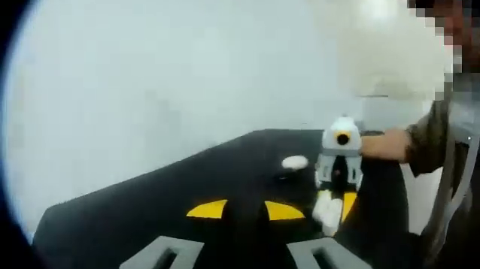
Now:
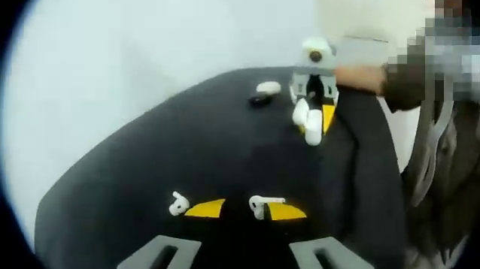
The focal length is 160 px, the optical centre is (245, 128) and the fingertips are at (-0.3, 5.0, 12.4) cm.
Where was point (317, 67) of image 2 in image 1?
[344, 148]
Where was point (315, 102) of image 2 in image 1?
[338, 189]
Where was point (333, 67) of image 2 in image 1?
[359, 147]
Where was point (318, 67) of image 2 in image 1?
[344, 148]
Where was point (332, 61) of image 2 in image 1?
[359, 142]
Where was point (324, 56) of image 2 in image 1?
[351, 138]
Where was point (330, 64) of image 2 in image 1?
[356, 146]
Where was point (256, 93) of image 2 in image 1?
[282, 169]
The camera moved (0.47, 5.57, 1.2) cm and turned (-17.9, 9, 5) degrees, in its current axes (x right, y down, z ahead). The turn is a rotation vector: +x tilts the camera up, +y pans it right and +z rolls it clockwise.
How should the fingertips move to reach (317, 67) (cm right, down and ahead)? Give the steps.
In image 1: (344, 148)
Lens distortion: too large to triangulate
Depth by eye ≈ 26.5 cm
Right of the camera ≈ 13.8 cm
Down from the camera ≈ -11.6 cm
Offset = (right, down, depth) − fingertips = (13.8, -11.6, 26.5) − (-0.3, 5.0, 12.4) = (14.1, -16.6, 14.1) cm
Between the fingers? no
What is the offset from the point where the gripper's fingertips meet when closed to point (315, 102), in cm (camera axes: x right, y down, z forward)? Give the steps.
In image 1: (338, 189)
Lens distortion: too large to triangulate
Depth by eye ≈ 29.0 cm
Right of the camera ≈ 13.8 cm
Down from the camera ≈ -5.0 cm
Offset = (right, down, depth) − fingertips = (13.8, -5.0, 29.0) − (-0.3, 5.0, 12.4) = (14.1, -10.0, 16.6) cm
Between the fingers? no
